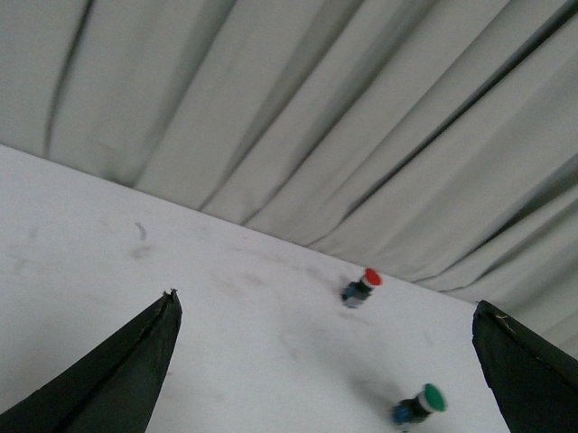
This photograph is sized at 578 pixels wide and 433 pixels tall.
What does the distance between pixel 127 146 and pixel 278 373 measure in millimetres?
368

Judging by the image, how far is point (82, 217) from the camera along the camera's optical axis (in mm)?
460

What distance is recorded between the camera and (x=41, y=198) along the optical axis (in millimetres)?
445

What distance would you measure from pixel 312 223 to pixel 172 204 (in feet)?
0.80

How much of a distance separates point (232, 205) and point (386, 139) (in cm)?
26.6

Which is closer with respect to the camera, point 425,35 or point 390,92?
point 425,35

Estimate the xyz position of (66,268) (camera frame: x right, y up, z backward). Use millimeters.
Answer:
(-249, -52, -397)

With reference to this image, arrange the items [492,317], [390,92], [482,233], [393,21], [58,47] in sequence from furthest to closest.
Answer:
[482,233] > [390,92] > [393,21] > [58,47] > [492,317]

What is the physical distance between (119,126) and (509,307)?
104.5cm

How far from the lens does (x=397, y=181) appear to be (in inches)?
23.98

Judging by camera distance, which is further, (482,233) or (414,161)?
(482,233)

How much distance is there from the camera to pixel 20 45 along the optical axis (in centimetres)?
38.3

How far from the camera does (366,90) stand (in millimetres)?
494

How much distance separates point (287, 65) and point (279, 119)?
7.1 centimetres

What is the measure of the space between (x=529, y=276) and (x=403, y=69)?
702 millimetres

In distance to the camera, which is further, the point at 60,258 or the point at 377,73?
the point at 377,73

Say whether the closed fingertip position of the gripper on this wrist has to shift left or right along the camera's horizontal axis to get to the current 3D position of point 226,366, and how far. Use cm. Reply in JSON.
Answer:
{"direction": "left", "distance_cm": 8.4}

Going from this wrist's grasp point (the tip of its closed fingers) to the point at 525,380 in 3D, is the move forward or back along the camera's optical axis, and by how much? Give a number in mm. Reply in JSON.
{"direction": "back", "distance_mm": 23}

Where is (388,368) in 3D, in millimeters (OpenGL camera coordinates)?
(163, -244, -593)

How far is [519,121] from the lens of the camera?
58.3cm

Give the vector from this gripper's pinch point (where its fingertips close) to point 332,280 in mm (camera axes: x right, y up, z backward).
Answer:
(73, -93, -588)

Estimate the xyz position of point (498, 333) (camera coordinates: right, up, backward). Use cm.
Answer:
(5.1, -2.7, -8.7)

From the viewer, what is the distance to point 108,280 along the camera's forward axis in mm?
416

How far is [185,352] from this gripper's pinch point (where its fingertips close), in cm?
35.4

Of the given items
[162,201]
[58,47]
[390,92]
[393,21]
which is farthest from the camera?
[162,201]

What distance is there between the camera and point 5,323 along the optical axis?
0.32m

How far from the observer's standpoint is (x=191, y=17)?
1.296 feet
